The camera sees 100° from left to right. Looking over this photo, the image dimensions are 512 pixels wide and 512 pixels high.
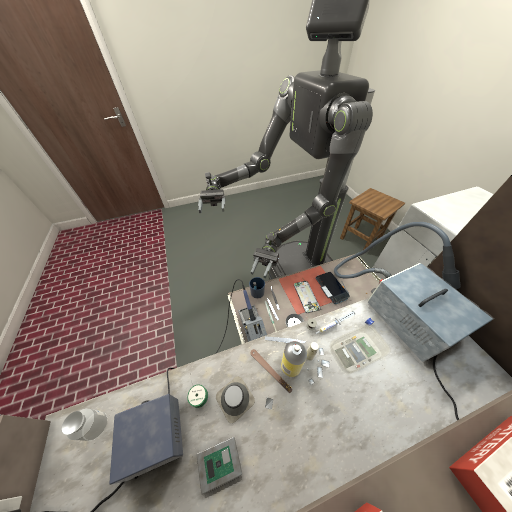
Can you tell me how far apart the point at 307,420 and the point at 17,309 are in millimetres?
2319

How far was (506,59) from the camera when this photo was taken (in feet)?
4.086

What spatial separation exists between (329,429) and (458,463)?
1.451 feet

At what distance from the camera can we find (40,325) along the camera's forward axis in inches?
66.22

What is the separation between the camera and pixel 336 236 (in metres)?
2.279

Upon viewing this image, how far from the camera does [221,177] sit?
1.098 meters

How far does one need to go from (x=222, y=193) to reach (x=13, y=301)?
2004mm

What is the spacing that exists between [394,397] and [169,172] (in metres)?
2.653

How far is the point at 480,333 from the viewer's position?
700mm

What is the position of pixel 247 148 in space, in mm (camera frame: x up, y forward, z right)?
(1276, 2533, -101)

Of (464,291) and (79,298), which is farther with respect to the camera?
(79,298)

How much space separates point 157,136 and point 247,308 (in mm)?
2098

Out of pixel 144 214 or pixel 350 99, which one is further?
pixel 144 214

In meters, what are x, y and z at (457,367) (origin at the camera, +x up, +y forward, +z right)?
(-0.350, 0.670, 0.633)

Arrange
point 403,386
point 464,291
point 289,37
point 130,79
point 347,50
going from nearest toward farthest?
1. point 403,386
2. point 464,291
3. point 130,79
4. point 289,37
5. point 347,50

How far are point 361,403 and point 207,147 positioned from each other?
2.547 meters

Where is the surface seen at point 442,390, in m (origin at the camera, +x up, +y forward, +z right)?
(-0.397, 0.630, 0.551)

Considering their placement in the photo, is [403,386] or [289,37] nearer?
[403,386]

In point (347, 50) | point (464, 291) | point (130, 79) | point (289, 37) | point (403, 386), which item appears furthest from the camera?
point (347, 50)

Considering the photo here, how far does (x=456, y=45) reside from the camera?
1.433 metres

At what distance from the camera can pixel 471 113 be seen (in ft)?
4.764

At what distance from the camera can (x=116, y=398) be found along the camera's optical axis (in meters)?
0.638

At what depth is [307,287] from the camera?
1026mm
